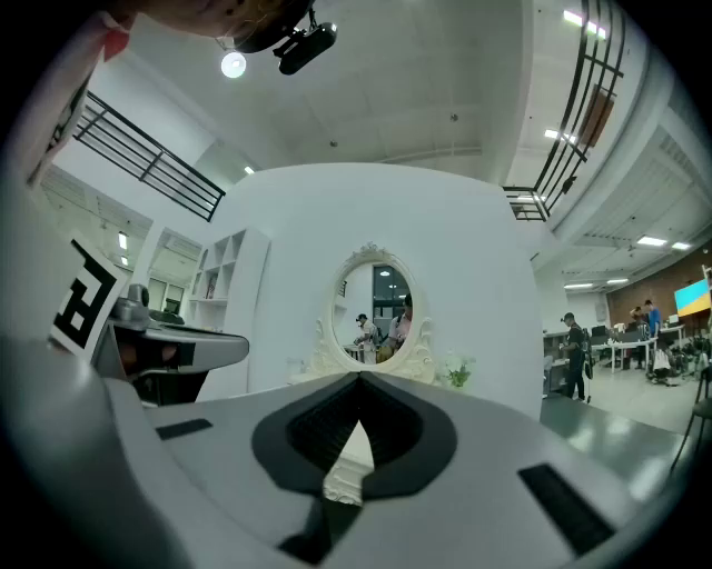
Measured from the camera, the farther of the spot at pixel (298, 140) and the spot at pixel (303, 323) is the spot at pixel (298, 140).
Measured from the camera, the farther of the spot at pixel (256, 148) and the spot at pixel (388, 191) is the spot at pixel (256, 148).
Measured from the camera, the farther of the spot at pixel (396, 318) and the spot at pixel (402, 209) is the spot at pixel (402, 209).
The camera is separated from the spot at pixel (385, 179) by 45.8 inches.
